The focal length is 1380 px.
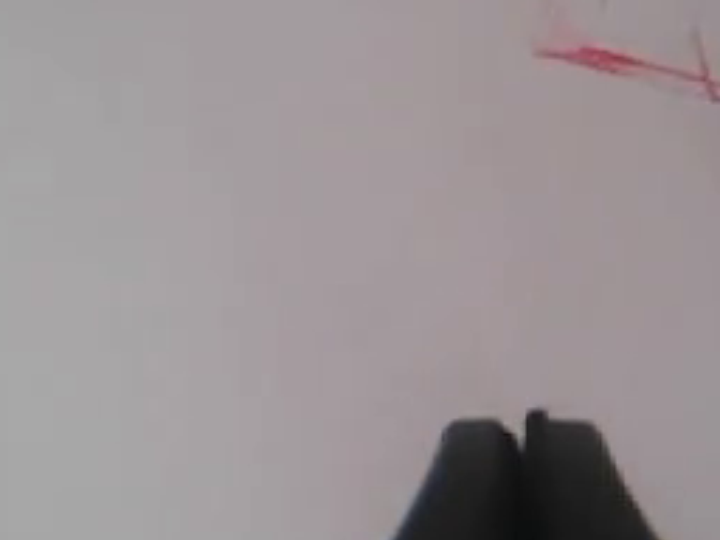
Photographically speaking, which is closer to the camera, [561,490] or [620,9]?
[561,490]

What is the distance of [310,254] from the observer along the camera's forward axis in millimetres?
264

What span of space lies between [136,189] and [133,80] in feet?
0.067

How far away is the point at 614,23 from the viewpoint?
257 millimetres

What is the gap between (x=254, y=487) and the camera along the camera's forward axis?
27.2cm

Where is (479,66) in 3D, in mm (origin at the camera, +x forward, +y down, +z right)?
(258, -38, 22)

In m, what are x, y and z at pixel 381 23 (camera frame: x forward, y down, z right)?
(0.257, -0.046, 0.004)

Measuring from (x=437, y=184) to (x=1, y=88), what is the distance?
0.081 meters

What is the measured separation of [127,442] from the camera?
0.270m

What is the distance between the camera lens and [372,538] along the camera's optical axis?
274mm

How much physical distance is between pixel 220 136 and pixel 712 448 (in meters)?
0.114

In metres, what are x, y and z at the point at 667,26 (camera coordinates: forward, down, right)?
(0.258, -0.046, 0.059)

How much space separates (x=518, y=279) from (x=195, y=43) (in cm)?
7.5

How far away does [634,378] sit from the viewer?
269 millimetres

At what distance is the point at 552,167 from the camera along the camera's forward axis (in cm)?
26.2

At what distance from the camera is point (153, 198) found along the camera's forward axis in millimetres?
262

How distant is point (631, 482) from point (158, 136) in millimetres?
113

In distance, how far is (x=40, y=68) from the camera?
0.844ft

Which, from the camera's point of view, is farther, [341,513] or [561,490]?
[341,513]
